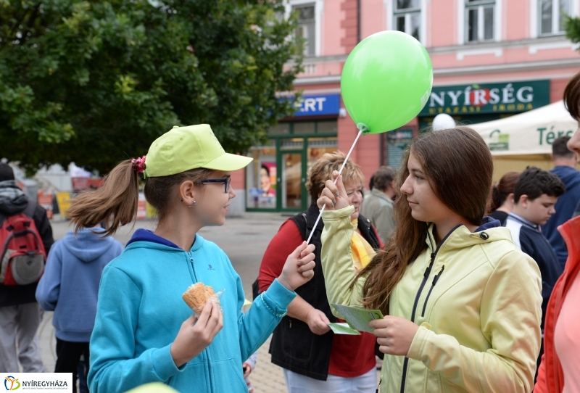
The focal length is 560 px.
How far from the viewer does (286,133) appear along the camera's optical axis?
2167 centimetres

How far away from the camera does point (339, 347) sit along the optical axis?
298cm

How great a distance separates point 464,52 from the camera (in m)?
18.2

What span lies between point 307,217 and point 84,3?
6.02 m

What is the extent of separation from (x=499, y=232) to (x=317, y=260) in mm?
1241

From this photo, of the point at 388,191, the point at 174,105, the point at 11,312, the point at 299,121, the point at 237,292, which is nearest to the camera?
the point at 237,292

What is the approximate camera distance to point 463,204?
204 cm

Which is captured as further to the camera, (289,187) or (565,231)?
(289,187)

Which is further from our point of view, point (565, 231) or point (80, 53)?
point (80, 53)

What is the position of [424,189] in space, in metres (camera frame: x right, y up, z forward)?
(0.49, 0.03, 2.05)

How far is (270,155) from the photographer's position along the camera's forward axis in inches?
883

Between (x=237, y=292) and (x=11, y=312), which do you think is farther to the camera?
(x=11, y=312)

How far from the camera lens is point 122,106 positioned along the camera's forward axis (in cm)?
826

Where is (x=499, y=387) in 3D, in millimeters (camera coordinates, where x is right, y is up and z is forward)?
(673, -613, 1792)

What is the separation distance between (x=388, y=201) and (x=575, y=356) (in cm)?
455

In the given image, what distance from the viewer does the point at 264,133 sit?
10.6 metres

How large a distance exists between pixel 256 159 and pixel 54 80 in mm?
15049

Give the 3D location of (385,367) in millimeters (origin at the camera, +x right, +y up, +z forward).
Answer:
(373, -668, 2186)

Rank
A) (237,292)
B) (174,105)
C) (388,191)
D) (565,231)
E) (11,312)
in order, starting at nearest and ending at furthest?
1. (565,231)
2. (237,292)
3. (11,312)
4. (388,191)
5. (174,105)

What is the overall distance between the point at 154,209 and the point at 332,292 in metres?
0.83

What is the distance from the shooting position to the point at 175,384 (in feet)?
6.31

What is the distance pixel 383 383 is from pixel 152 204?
1.14 m

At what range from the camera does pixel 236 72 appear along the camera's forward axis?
31.4 feet
